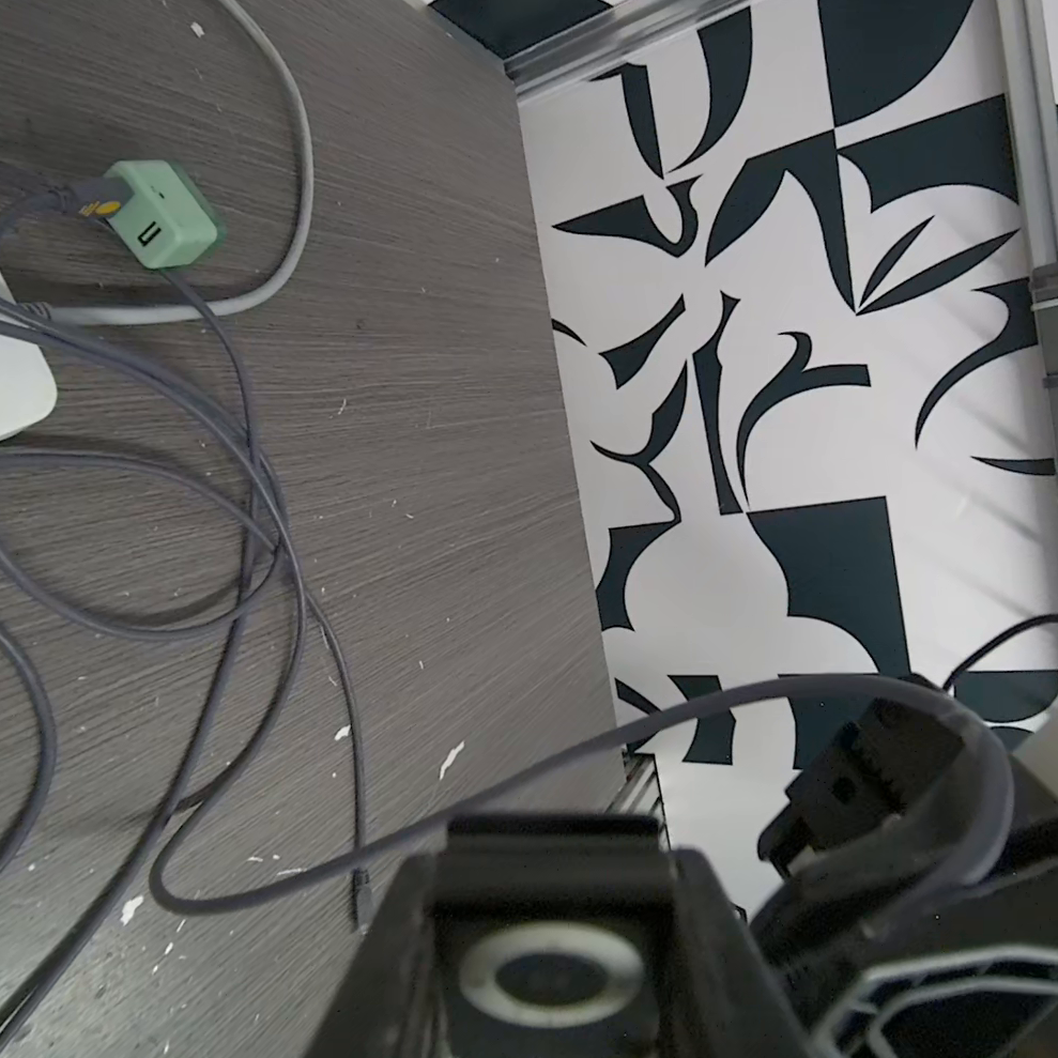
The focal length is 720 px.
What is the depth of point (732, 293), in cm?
74.2
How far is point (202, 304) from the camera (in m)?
0.373
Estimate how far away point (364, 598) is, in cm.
46.8
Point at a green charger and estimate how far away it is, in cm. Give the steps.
Location: (161, 215)
Opposite edges: (127, 248), (188, 177)
Size in the image = √((188 − 127)² + (248 − 177)²) = 94 px
True size ≈ 4.6 cm
Depth = focal length × true size ÷ size in the image = 720 × 4.6 ÷ 94 = 35.2 cm
